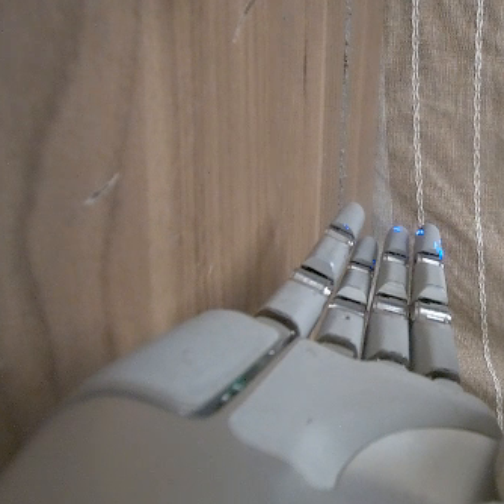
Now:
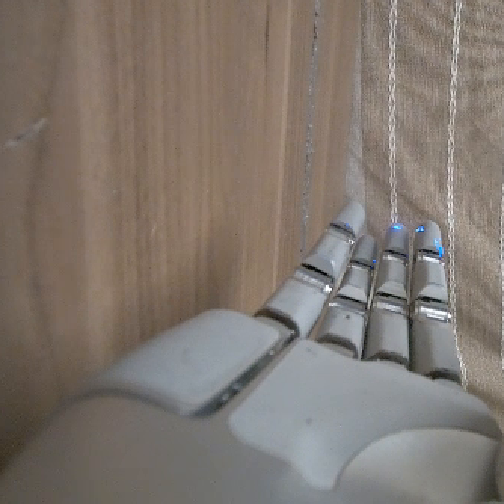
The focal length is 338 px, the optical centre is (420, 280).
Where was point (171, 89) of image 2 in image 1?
[224, 131]
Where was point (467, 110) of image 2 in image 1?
[491, 124]
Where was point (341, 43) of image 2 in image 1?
[367, 68]
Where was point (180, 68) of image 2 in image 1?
[232, 110]
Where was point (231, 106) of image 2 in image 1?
[275, 141]
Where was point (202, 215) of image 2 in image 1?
[251, 249]
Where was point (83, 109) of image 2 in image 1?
[150, 160]
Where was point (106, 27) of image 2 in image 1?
[170, 79]
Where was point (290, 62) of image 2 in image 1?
[325, 92]
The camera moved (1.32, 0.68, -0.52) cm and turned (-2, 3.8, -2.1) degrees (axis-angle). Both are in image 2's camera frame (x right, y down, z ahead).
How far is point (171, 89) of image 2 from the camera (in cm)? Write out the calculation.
Same point in image 1: (224, 131)
Lens distortion: small, but non-square pixels can throw off triangulation
Depth ≈ 13.5 cm
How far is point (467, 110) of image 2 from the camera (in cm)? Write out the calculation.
Same point in image 1: (491, 124)
Lens distortion: small, but non-square pixels can throw off triangulation
Depth ≈ 59.6 cm
